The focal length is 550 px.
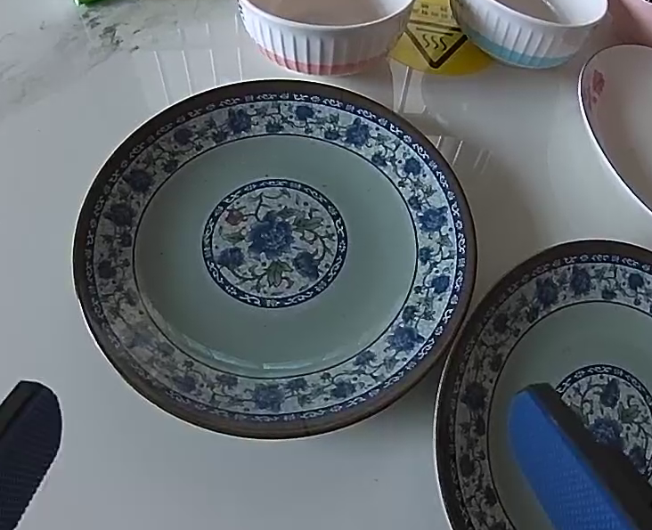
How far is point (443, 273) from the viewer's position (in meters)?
0.26

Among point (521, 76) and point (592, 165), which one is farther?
point (521, 76)

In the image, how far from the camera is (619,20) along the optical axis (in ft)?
1.14

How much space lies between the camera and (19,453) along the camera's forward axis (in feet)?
0.27

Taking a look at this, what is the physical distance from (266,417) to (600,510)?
6.57 inches

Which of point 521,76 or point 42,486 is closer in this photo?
point 42,486

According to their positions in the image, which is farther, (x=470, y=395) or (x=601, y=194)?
(x=601, y=194)

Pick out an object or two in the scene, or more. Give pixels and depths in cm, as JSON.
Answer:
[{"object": "yellow warning sticker", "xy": [439, 44], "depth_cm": 35.8}]

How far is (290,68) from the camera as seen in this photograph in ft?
1.02

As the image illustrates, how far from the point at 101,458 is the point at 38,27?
12.96 inches

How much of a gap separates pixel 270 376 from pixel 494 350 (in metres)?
0.10

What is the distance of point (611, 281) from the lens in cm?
26.6

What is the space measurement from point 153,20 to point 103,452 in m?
0.30

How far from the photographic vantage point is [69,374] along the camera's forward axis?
24.3 cm

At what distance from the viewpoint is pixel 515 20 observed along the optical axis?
0.29m

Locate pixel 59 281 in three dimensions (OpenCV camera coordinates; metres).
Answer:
(-0.140, 0.010, 0.264)

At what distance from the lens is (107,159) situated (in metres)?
0.30

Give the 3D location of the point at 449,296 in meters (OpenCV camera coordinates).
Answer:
(0.058, 0.015, 0.253)
